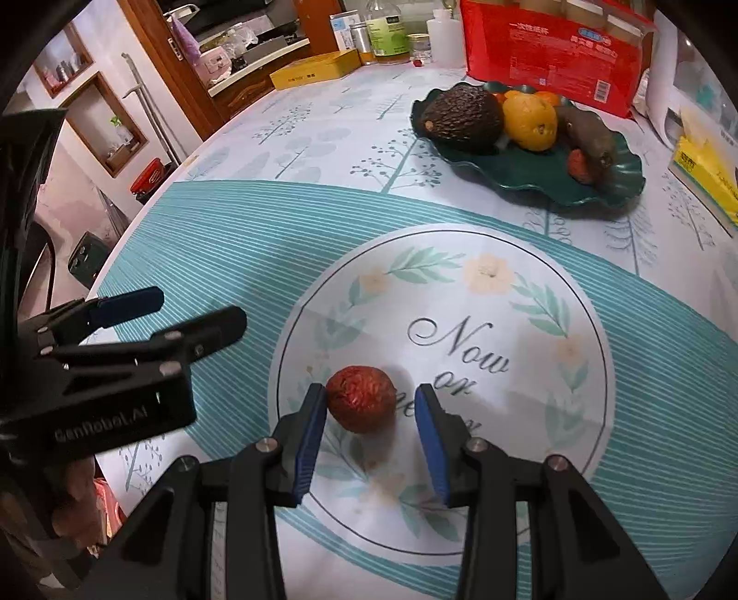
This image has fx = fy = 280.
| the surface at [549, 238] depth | 16 centimeters |
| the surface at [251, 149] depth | 32 centimeters |
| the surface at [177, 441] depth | 16 centimeters |
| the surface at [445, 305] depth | 16 centimeters |
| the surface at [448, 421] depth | 9 centimeters |
